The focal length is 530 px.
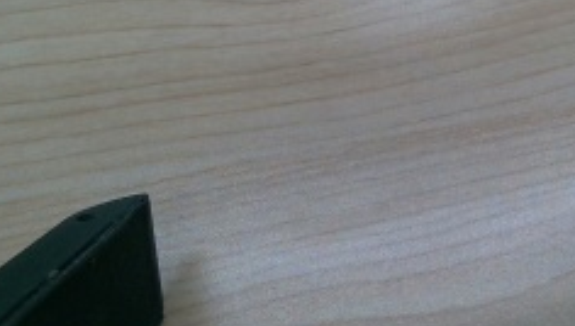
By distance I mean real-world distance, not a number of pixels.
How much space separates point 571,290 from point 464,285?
20 millimetres

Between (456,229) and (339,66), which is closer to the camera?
(456,229)

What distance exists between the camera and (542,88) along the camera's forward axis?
0.113 metres

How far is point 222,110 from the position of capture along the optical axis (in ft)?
0.398

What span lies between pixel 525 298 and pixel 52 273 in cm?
7.7

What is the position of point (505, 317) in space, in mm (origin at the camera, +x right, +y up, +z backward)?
(40, -28, -91)

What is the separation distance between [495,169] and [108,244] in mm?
74

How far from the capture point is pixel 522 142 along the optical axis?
0.107 m

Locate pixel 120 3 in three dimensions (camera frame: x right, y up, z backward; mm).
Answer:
(-41, 40, -141)

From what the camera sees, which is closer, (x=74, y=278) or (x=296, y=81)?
(x=74, y=278)

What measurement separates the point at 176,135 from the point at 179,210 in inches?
0.71

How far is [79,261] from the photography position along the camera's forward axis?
0.230ft

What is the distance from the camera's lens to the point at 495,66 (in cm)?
11.7

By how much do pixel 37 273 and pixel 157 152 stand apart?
0.054 meters

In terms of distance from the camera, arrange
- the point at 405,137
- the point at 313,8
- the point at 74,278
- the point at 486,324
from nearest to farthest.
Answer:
the point at 74,278, the point at 486,324, the point at 405,137, the point at 313,8

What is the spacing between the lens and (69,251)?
71 millimetres

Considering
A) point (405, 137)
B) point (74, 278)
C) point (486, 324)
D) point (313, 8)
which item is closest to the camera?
point (74, 278)

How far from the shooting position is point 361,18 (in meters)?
0.129

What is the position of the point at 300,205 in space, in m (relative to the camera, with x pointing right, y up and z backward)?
(0.003, -0.009, -0.108)

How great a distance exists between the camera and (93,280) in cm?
7.2

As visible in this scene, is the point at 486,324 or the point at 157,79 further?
the point at 157,79

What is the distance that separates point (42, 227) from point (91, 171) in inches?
0.57

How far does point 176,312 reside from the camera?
0.331 feet
